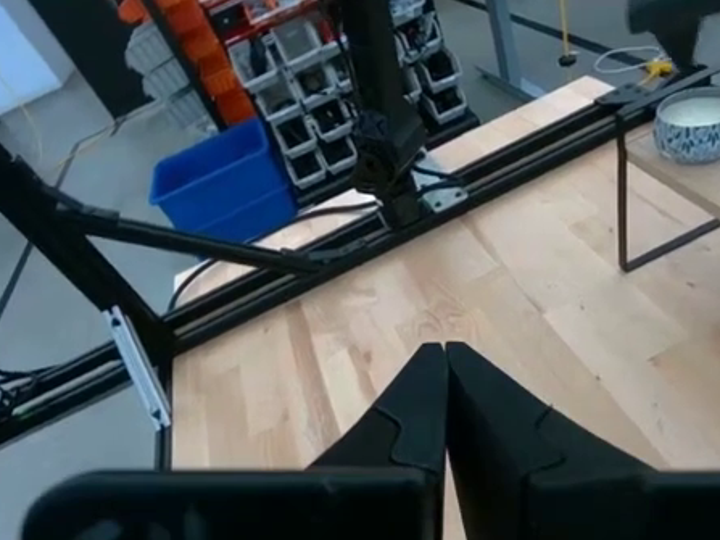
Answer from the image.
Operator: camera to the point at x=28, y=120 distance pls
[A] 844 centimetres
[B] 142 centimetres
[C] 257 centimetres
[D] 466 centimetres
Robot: D
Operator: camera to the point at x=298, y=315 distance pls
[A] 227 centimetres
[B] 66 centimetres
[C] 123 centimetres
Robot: B
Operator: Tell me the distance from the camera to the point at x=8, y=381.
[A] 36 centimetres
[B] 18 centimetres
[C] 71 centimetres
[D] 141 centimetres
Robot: C
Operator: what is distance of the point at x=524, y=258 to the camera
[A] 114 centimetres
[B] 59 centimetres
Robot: B
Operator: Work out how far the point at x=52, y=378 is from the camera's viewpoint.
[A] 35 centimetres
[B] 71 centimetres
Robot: B
